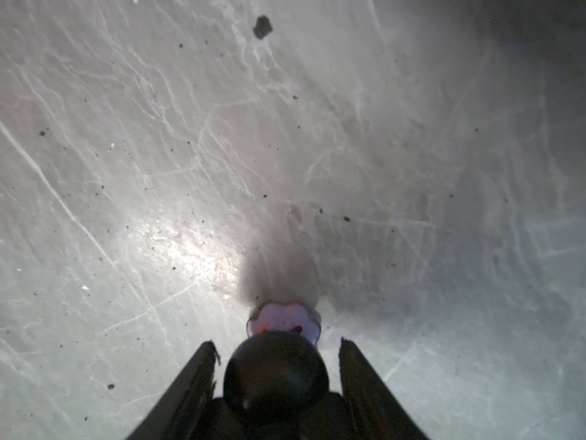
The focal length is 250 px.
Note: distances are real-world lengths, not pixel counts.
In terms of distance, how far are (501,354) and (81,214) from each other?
7.91 inches

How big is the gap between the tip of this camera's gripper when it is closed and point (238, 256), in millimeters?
40

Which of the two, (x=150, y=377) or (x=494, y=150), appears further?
(x=150, y=377)

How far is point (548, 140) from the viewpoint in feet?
0.312

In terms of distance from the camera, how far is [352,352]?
3.41 inches

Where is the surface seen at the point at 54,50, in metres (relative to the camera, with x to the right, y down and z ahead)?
(-0.097, -0.064, 0.091)

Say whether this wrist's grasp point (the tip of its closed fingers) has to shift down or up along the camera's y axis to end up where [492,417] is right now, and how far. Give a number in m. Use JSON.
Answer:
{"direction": "down", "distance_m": 0.040}

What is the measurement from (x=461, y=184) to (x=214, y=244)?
10.4 cm

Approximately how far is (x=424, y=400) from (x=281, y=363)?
9.2 cm

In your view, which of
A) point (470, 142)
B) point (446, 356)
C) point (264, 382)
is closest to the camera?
point (264, 382)

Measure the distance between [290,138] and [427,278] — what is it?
0.081 m

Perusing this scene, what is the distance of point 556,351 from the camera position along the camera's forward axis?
11.7 centimetres

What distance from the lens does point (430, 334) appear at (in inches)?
4.62

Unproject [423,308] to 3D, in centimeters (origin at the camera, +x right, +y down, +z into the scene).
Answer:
(5.7, 3.6, 11.4)

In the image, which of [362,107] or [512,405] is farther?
[512,405]

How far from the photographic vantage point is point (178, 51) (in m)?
0.090

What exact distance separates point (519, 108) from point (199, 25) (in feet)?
0.393

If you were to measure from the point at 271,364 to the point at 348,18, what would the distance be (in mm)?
112

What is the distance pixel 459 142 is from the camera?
96mm

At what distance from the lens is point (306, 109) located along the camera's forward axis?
3.72 inches

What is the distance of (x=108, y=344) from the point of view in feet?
0.417

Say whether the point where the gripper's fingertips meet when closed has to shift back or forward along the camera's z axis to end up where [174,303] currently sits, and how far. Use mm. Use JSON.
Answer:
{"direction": "forward", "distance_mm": 23}

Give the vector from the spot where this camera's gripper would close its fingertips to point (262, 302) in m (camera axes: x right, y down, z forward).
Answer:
(-0.008, -0.012, 0.021)

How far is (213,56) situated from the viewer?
0.091m

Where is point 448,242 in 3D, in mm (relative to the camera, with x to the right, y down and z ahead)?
(63, 8, 106)

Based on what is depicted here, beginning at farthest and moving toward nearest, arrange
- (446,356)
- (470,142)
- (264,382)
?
(446,356) → (470,142) → (264,382)

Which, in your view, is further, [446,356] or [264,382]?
[446,356]
